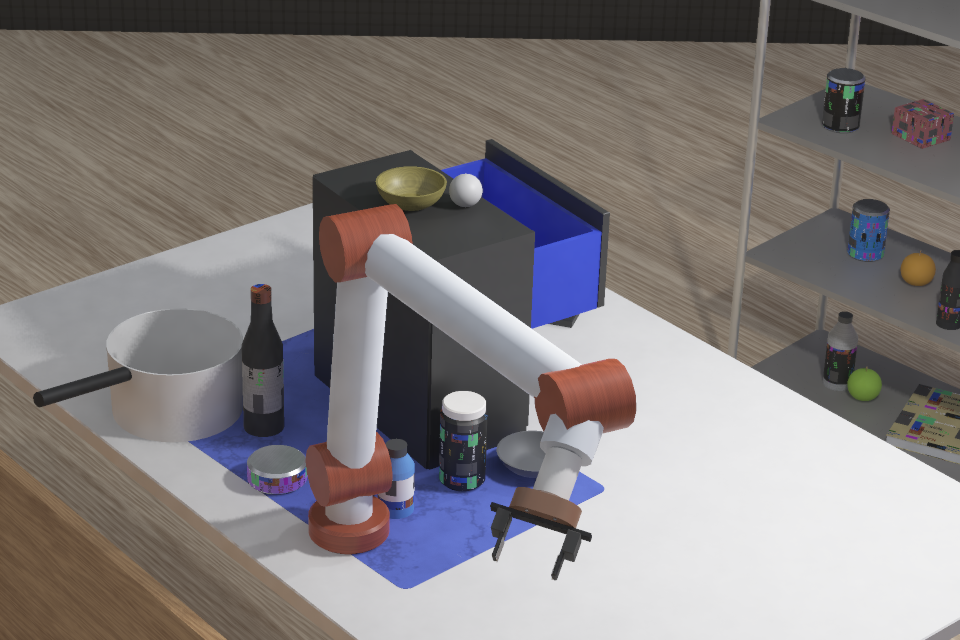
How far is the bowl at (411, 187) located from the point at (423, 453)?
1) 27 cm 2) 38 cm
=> 2)
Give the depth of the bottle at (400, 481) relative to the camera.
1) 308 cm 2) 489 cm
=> 1)
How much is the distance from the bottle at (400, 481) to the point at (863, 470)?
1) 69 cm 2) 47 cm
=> 1)
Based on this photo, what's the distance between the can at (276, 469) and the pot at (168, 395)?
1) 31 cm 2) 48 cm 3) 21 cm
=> 3)
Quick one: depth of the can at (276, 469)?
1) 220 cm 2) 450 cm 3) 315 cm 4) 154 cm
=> 3)
